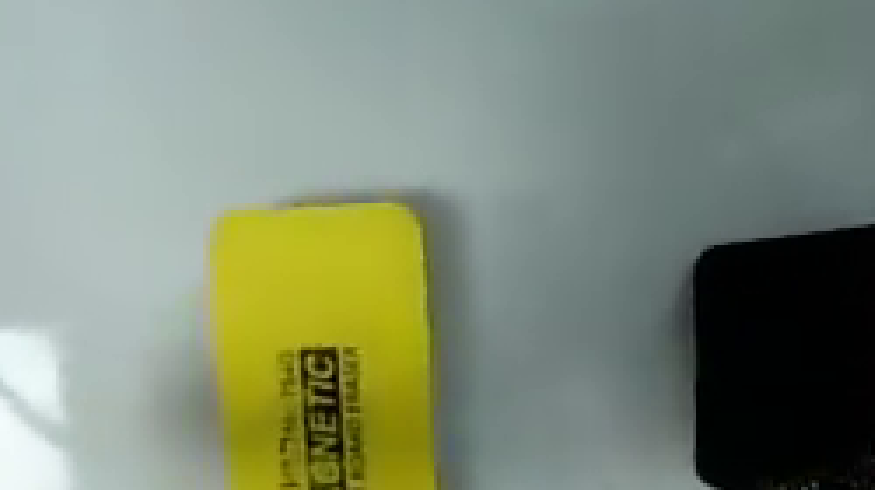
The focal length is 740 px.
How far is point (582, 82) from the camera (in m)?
0.201
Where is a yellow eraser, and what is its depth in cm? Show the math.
Location: (316, 285)
Edges: (226, 438), (432, 424)
Size in the image = √((432 - 226)² + (438 - 424)²) = 206 px
True size ≈ 4.7 cm
Distance = focal length · true size / size in the image = 740 · 4.7 / 206 = 16.9 cm
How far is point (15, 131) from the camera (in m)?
0.192
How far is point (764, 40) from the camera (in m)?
0.207
